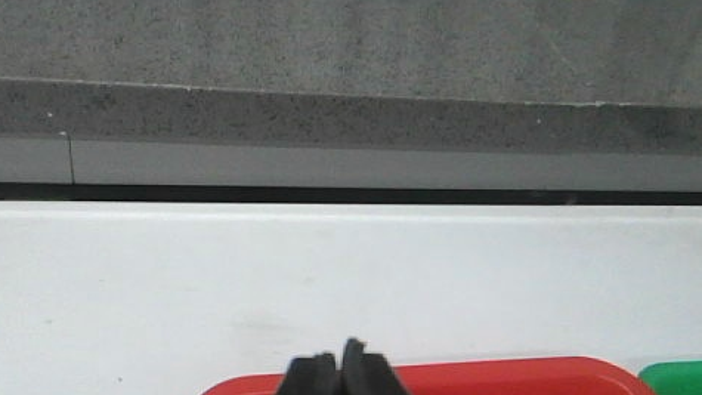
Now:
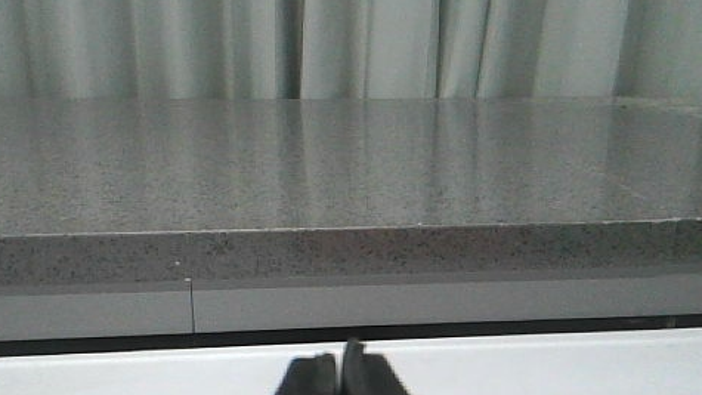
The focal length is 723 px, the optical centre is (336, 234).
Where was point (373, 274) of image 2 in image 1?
[275, 139]
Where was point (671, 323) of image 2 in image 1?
[572, 199]
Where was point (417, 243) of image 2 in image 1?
[325, 111]
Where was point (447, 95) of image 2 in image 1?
out of view
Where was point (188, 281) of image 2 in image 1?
[63, 135]
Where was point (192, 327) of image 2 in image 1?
[72, 179]
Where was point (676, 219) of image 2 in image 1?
[599, 103]
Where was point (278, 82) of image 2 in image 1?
out of view
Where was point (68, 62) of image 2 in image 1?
out of view
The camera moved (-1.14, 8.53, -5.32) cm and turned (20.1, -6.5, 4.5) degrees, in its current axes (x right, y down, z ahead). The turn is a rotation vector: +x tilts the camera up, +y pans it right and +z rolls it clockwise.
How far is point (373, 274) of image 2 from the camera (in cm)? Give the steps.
In image 1: (275, 139)
Lens distortion: small
Without the rotation = (275, 139) rotated by (-20.1, 6.5, -4.5) degrees = (360, 398)
Disparity in y = 398 - 274 = 124 px
Pixels from centre = 398 - 234 = 164 px
Depth = (focal length * move down - pixels from centre * move ahead) / disparity = (723 * 8.53 - 164 * (-5.32)) / 124 = (6167.19 - (-872.48)) / 124 = 7039.67 / 124 = 56.8 cm
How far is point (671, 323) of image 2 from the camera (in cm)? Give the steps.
In image 1: (572, 199)
Lens distortion: small
Without the rotation = (572, 199) rotated by (-20.1, 6.5, -4.5) degrees = (686, 440)
Disparity in y = 440 - 323 = 117 px
Pixels from centre = 440 - 234 = 206 px
Depth = (focal length * move down - pixels from centre * move ahead) / disparity = (723 * 8.53 - 206 * (-5.32)) / 117 = (6167.19 - (-1095.92)) / 117 = 7263.11 / 117 = 62.1 cm
